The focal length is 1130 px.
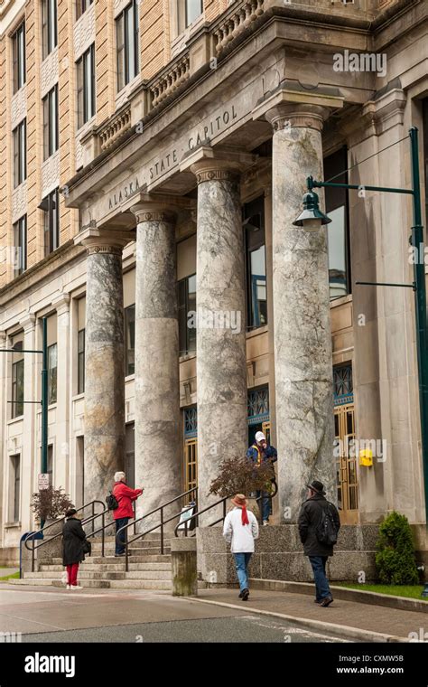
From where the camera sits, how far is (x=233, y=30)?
2477 cm

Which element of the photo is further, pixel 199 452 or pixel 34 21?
pixel 34 21

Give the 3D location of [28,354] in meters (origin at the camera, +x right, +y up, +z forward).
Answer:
(-7.26, -0.44, 44.19)

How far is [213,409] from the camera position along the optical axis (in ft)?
78.7

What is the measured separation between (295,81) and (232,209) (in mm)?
3807

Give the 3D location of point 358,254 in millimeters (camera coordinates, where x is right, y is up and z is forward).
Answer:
(2969, 1833, 23281)

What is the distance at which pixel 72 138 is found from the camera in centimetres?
4072

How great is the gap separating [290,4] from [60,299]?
1987 cm

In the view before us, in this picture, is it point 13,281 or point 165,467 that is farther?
point 13,281

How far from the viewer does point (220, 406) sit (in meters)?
24.0

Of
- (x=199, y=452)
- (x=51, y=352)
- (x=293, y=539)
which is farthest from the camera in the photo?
(x=51, y=352)

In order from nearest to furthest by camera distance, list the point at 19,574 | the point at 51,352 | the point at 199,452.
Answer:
the point at 199,452 → the point at 19,574 → the point at 51,352

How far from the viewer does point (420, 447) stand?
21.3 meters

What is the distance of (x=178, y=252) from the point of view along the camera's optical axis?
105ft

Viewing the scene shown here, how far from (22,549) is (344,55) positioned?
14507 mm

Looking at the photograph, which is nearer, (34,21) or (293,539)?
(293,539)

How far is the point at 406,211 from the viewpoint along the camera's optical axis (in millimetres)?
22016

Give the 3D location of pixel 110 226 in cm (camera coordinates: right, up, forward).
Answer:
(-284, 321, 3103)

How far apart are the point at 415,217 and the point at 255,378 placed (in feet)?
33.1

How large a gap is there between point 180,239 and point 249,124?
8.16 m

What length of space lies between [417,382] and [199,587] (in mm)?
5580

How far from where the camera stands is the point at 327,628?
14.4m

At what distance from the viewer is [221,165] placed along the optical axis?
999 inches
